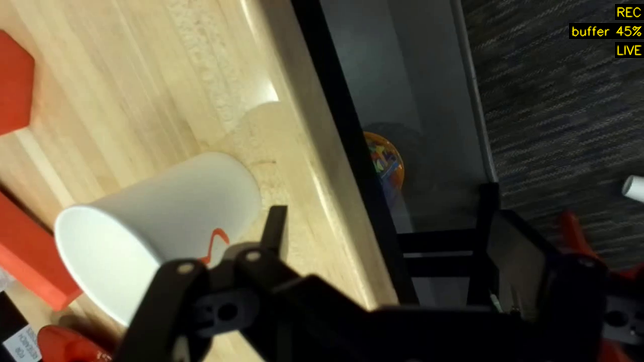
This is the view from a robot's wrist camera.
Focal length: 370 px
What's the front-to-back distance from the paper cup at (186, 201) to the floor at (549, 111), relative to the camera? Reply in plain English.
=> Depth difference is 81.7 cm.
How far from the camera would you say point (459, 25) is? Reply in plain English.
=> It's 100.5 cm away.
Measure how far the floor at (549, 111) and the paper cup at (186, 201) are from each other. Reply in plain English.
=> Roughly 108.5 cm in a straight line.
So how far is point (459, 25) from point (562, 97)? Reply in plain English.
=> It comes to 33.2 cm.
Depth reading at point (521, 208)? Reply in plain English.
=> Close to 114.8 cm.
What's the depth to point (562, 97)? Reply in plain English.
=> About 97.9 cm from the camera.
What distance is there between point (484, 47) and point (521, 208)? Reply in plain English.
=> 50.6 cm
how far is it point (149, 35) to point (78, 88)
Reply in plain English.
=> About 9.0 cm, straight-line.
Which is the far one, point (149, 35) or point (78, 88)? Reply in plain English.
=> Point (78, 88) is more distant.
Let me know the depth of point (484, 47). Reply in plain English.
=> 100.5 cm, roughly.
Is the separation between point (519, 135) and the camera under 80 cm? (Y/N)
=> N
